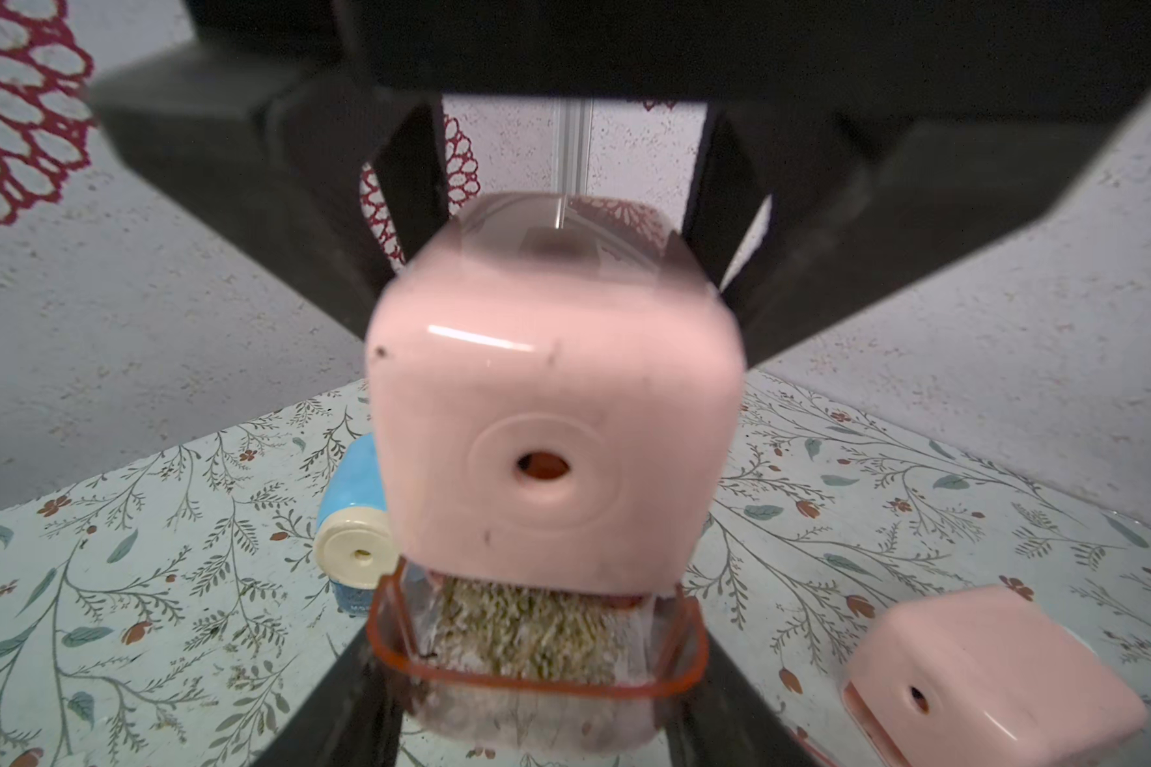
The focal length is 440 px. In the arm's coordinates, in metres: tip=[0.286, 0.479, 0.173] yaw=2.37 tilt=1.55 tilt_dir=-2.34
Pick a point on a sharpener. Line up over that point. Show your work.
Sharpener: pixel (556, 418)
Spot straight below the gripper: (535, 632)
Gap right in the picture ≈ 0.004 m
Gap up in the picture ≈ -0.014 m (measured in the arm's xy plane; from this camera angle, the point appears above the landing spot)
Picture right, in the arm's axes = (cos(yaw), sin(yaw)) = (cos(2.37), sin(2.37)) = (-0.717, 0.697)
Picture up, in the arm's axes = (-sin(yaw), cos(yaw)) = (-0.697, -0.717)
Move = gap right * picture right + gap up * picture up = 0.004 * (-0.717, 0.697) + (-0.014) * (-0.697, -0.717) = (0.007, 0.013) m
New position = tip + move = (0.286, 0.479) + (0.007, 0.013) = (0.293, 0.492) m
Length of the move = sqrt(0.007^2 + 0.013^2) = 0.015 m
Already lined up (within 0.02 m)? 0.015 < 0.02, so yes
